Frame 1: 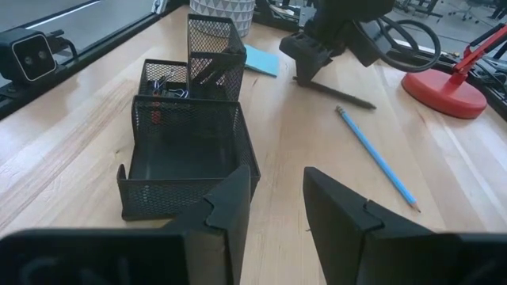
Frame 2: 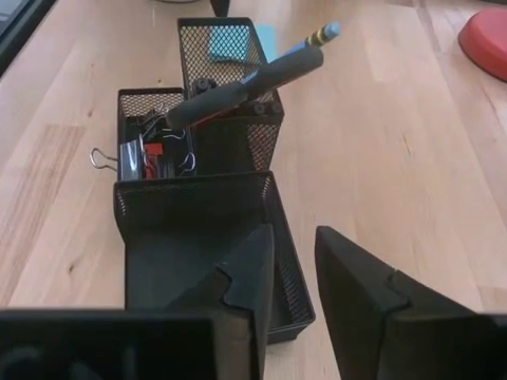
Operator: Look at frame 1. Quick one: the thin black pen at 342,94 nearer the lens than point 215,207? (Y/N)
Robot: N
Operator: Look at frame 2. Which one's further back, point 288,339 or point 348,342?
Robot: point 288,339
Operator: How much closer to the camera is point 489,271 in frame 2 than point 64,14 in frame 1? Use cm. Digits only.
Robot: 209.2
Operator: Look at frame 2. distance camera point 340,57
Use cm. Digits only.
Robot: 40.9
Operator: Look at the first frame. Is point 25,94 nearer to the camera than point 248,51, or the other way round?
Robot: point 25,94
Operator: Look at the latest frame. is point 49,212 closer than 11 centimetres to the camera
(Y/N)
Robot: N
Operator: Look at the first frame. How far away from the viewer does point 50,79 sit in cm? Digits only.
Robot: 31.0
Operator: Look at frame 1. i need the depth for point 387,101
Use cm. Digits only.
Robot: 45.3
